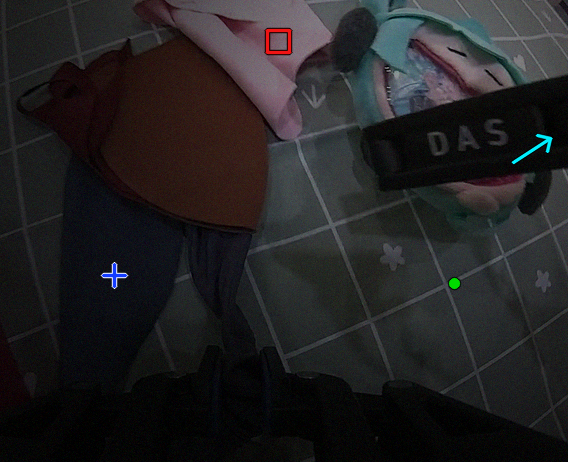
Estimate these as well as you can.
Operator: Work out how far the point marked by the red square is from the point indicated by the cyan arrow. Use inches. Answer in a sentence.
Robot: The direct distance between the point marked by the red square and the point indicated by the cyan arrow works out to 6.5in.
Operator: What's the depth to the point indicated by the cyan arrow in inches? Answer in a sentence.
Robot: In camera coordinates, the point indicated by the cyan arrow has a depth of 3.0in.
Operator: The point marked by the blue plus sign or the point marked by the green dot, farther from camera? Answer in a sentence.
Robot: Of the point marked by the blue plus sign and the point marked by the green dot, the more remote from the camera is the point marked by the green dot.
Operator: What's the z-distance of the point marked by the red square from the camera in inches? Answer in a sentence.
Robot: Relative to the camera, the point marked by the red square sits at a depth of 8.2in.
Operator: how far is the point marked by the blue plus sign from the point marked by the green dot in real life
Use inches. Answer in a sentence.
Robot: The distance of the point marked by the green dot from the point marked by the blue plus sign is about 6.5in.
